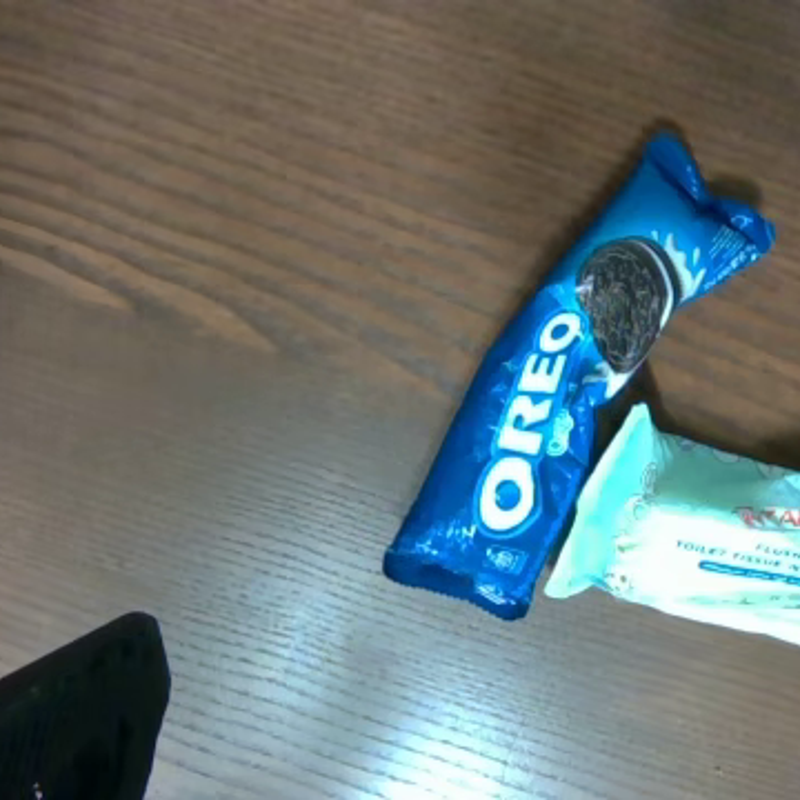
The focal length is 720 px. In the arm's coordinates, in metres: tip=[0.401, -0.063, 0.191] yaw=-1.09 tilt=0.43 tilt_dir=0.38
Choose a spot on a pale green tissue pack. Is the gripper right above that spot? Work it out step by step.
Pale green tissue pack: at (730, 541)
Going straight down, the gripper lands at: (482, 478)
Gap right in the picture: about 0.090 m
Gap up in the picture: about -0.021 m
Picture right, in the arm's axes = (cos(yaw), sin(yaw)) = (cos(-1.09), sin(-1.09)) = (0.462, -0.887)
Picture up, in the arm's axes = (-sin(yaw), cos(yaw)) = (0.887, 0.462)
Move = gap right * picture right + gap up * picture up = 0.090 * (0.462, -0.887) + (-0.021) * (0.887, 0.462) = (0.023, -0.090) m
Goal = tip + move = (0.401, -0.063) + (0.023, -0.090) = (0.424, -0.153) m
Length of the move = sqrt(0.023^2 + (-0.090)^2) = 0.093 m
Lined up (within 0.02 m)? 0.093 >= 0.02, so no
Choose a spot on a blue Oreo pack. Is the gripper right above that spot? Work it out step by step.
Blue Oreo pack: at (674, 236)
Going straight down, the gripper lands at: (482, 478)
Gap right in the picture: about 0.068 m
Gap up in the picture: about 0.090 m
Picture right, in the arm's axes = (cos(yaw), sin(yaw)) = (cos(-1.09), sin(-1.09)) = (0.462, -0.887)
Picture up, in the arm's axes = (-sin(yaw), cos(yaw)) = (0.887, 0.462)
Move = gap right * picture right + gap up * picture up = 0.068 * (0.462, -0.887) + 0.090 * (0.887, 0.462) = (0.111, -0.019) m
Goal = tip + move = (0.401, -0.063) + (0.111, -0.019) = (0.512, -0.082) m
Length of the move = sqrt(0.111^2 + (-0.019)^2) = 0.113 m
Lined up (within 0.02 m)? 0.113 >= 0.02, so no
